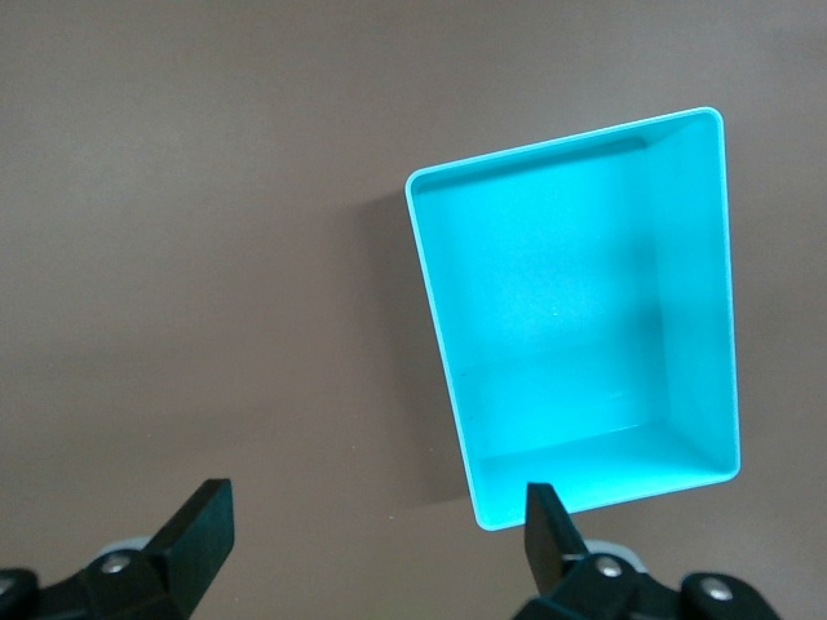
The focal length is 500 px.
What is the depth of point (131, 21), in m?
0.42
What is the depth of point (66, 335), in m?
0.49
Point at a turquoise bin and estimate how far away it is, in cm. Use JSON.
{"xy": [575, 252], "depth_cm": 48.7}
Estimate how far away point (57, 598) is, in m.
0.10
